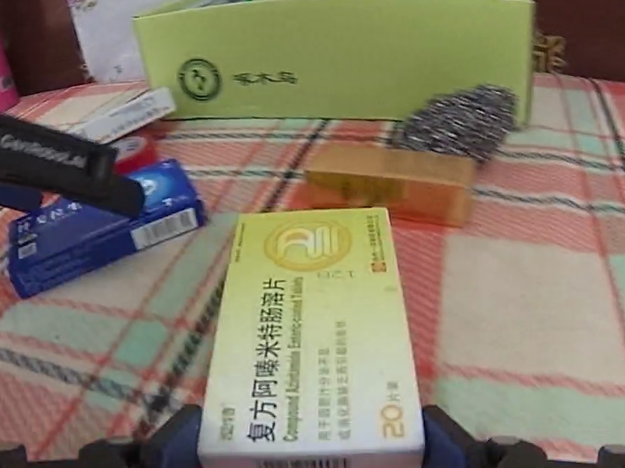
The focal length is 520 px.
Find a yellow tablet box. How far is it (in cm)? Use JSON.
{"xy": [313, 392], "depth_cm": 13.6}
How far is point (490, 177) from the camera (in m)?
0.276
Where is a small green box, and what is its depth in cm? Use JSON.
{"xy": [391, 39], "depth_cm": 29.4}
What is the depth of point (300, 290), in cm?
16.6
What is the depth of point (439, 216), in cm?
24.3
